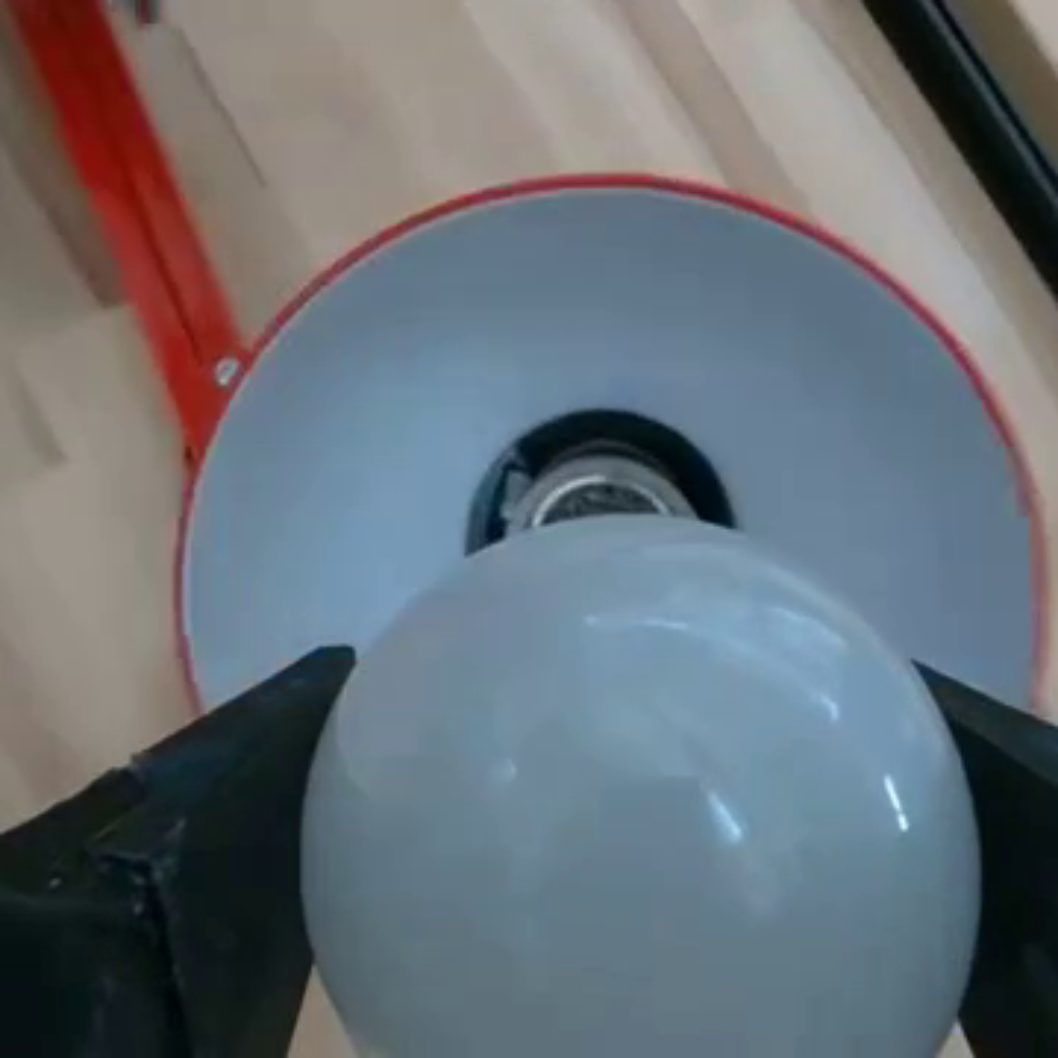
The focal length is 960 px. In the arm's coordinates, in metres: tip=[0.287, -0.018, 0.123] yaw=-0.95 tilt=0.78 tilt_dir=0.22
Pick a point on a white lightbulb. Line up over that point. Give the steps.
White lightbulb: pixel (630, 809)
Where the gripper would land: (623, 703)
Error right in the image: about -0.015 m
Error up in the image: about -0.015 m
Image right, in the arm's axes = (cos(yaw), sin(yaw)) = (cos(-0.95), sin(-0.95)) = (0.582, -0.813)
Image up, in the arm's axes = (-sin(yaw), cos(yaw)) = (0.813, 0.582)
Move = error right * image right + error up * image up = -0.015 * (0.582, -0.813) + (-0.015) * (0.813, 0.582) = (-0.021, 0.003) m
Target = tip + move = (0.287, -0.018) + (-0.021, 0.003) = (0.266, -0.015) m
Distance to move = sqrt((-0.021)^2 + 0.003^2) = 0.021 m
Already lined up (within 0.02 m)? 0.021 >= 0.02, so no
